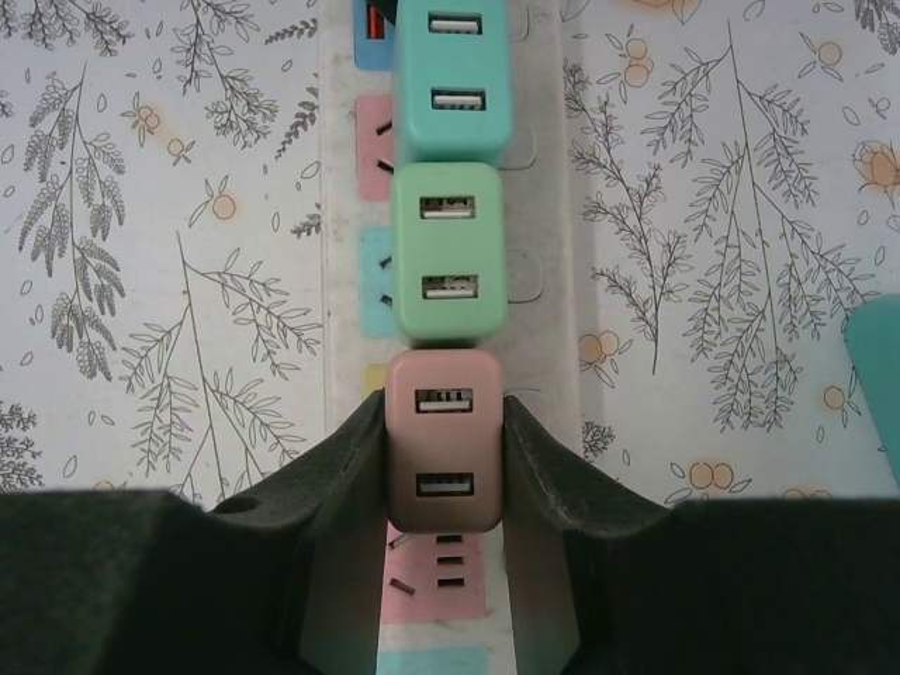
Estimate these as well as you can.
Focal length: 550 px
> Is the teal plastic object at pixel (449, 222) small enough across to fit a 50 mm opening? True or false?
true
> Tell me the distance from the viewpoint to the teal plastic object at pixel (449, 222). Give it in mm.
Depth: 122 mm.
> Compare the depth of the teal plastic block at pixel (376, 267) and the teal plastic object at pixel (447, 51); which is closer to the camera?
It looks like the teal plastic object is nearer.
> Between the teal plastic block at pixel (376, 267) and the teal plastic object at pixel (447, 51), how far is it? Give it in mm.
Looks like 65 mm.
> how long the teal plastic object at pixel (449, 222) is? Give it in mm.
Estimated 41 mm.
